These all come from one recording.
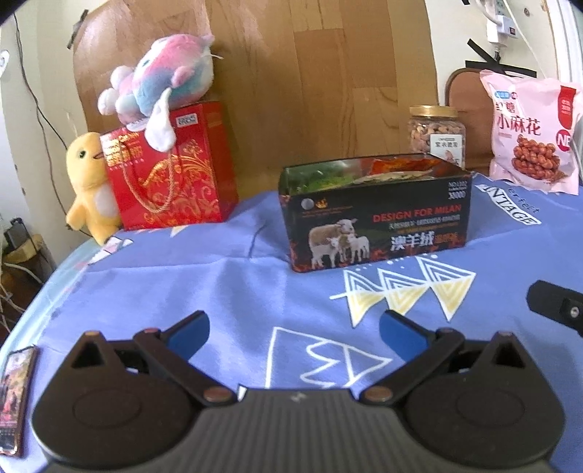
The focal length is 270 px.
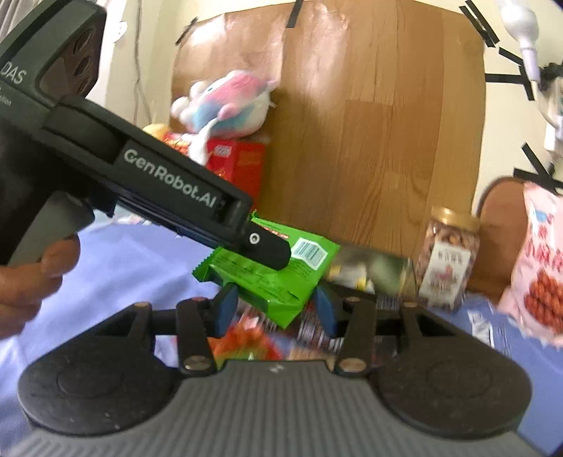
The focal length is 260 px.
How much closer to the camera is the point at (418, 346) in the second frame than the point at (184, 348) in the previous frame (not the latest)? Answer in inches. 1.9 inches
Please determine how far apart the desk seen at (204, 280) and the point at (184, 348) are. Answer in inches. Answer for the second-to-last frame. 7.6 inches
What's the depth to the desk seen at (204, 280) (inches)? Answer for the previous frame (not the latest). 11.4 inches
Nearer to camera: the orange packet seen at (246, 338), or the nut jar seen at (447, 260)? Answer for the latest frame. the orange packet
